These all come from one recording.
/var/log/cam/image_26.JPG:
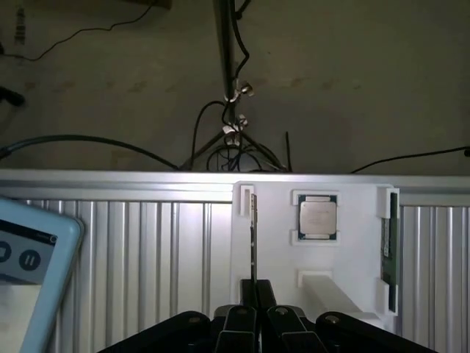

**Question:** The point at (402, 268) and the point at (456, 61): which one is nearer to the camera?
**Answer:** point at (402, 268)

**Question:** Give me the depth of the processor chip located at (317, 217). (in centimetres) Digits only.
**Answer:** 33.5

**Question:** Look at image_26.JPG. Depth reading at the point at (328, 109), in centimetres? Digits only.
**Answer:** 122.1

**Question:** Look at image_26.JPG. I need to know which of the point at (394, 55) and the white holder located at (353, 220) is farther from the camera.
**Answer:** point at (394, 55)

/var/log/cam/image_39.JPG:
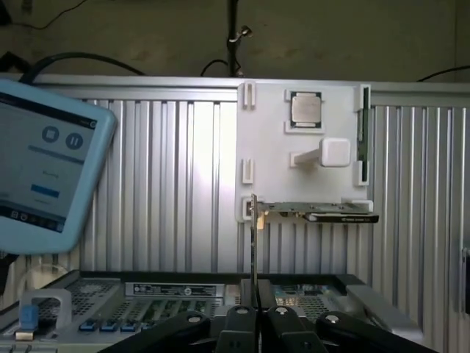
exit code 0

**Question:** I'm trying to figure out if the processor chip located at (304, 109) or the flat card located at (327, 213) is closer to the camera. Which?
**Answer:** flat card

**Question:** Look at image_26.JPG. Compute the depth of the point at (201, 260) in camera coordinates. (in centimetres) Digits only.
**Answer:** 35.6

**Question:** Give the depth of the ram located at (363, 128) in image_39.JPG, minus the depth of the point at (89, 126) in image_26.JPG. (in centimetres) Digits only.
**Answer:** -79.8

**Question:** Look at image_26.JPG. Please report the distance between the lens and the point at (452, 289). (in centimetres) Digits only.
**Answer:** 35.5

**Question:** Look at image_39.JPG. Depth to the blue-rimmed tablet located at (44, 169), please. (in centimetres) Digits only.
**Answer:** 40.2

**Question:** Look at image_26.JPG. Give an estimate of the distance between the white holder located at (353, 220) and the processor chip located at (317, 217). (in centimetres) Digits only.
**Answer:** 4.9

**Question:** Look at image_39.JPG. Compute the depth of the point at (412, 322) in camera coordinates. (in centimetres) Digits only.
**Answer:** 28.2

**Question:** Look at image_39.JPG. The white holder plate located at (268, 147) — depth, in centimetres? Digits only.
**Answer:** 43.0

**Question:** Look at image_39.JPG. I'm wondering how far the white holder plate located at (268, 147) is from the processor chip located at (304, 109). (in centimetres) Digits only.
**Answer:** 7.5

